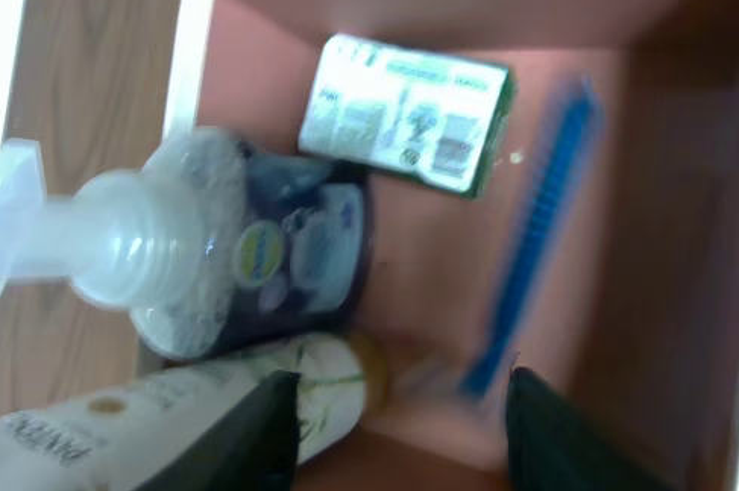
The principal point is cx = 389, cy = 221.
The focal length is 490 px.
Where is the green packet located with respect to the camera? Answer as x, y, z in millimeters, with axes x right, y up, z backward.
(8, 48, -209)
